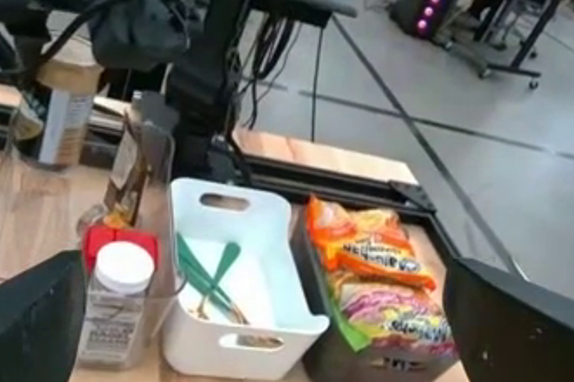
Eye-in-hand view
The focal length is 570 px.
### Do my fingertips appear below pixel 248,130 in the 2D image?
yes

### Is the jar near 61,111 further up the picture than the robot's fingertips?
yes

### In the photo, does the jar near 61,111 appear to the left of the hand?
yes

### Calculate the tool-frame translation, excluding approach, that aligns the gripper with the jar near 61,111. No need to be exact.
left 14 cm, down 5 cm

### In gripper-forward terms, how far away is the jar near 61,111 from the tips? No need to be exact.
~35 cm

